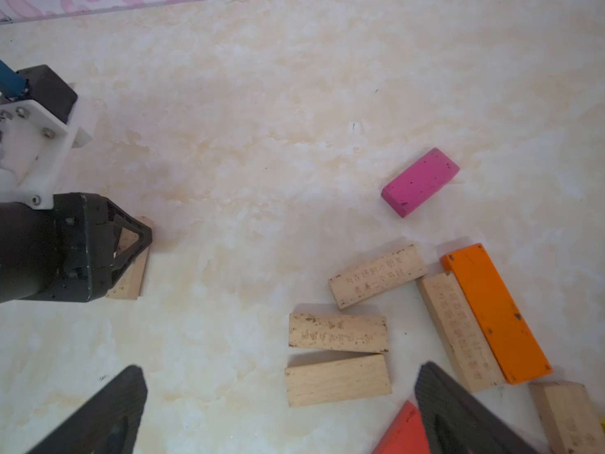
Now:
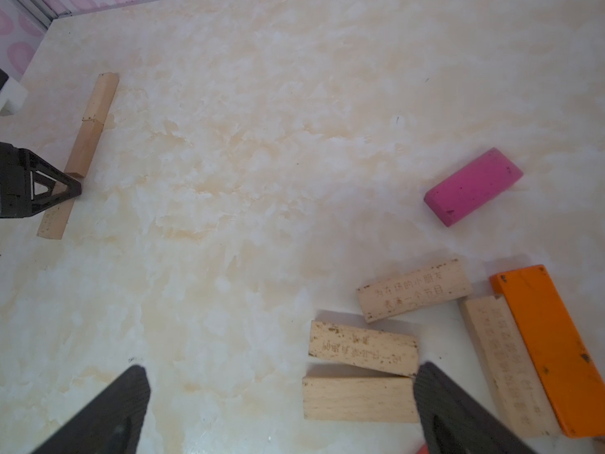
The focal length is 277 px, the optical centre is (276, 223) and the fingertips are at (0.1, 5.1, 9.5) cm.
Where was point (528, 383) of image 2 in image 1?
[477, 344]
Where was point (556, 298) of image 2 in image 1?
[493, 270]
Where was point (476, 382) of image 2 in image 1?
[436, 350]
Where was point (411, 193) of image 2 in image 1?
[370, 190]
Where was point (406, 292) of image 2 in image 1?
[373, 277]
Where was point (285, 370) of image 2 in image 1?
[267, 365]
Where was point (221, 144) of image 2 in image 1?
[188, 152]
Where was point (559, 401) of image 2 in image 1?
[501, 355]
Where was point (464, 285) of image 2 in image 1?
[420, 266]
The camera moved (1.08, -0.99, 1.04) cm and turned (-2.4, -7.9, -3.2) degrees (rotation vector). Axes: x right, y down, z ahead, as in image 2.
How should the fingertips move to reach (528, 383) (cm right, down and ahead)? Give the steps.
Same point in image 1: (477, 344)
Lens distortion: small, but non-square pixels can throw off triangulation
Estimated depth: about 16.7 cm
Right of the camera: about 15.3 cm
Down from the camera: about 9.0 cm
Offset = (right, down, depth) - fingertips = (15.3, 9.0, 16.7) - (0.1, 5.1, 9.5) = (15.2, 3.9, 7.2) cm
Between the fingers? no
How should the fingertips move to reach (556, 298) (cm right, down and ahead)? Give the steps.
Same point in image 1: (493, 270)
Lens distortion: small, but non-square pixels can throw off triangulation
Estimated depth: about 17.5 cm
Right of the camera: about 17.8 cm
Down from the camera: about 4.5 cm
Offset = (right, down, depth) - fingertips = (17.8, 4.5, 17.5) - (0.1, 5.1, 9.5) = (17.7, -0.6, 8.0) cm
Between the fingers? no
